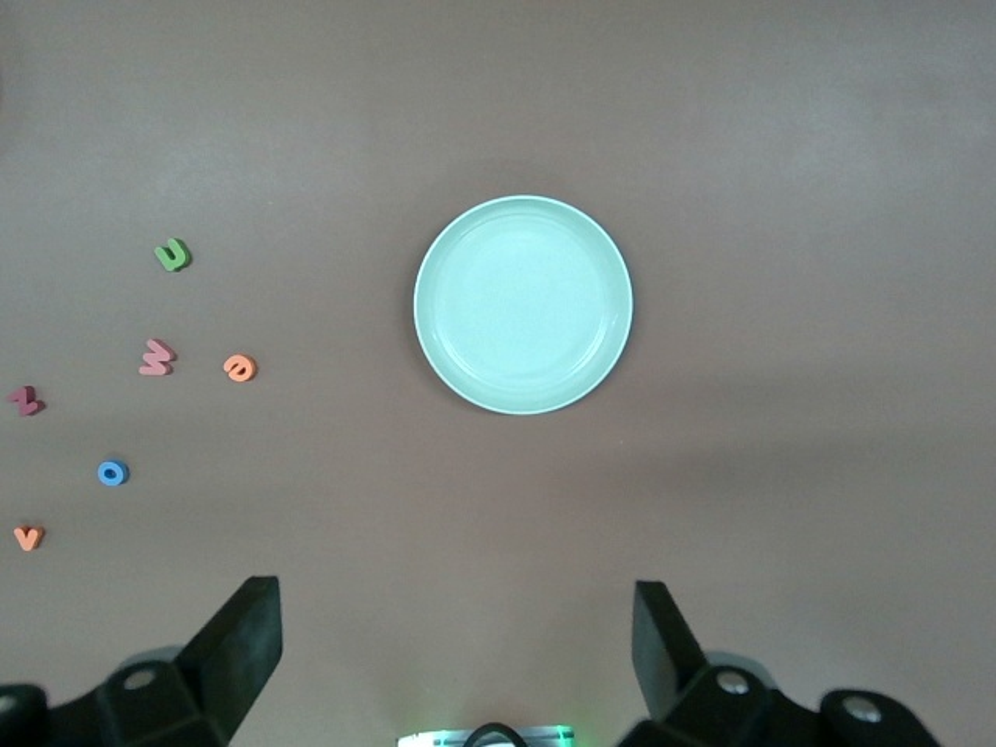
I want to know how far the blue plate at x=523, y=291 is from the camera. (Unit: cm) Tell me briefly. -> The camera sees the blue plate at x=523, y=291 at a depth of 55.9cm.
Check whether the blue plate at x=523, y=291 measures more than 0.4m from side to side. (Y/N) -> N
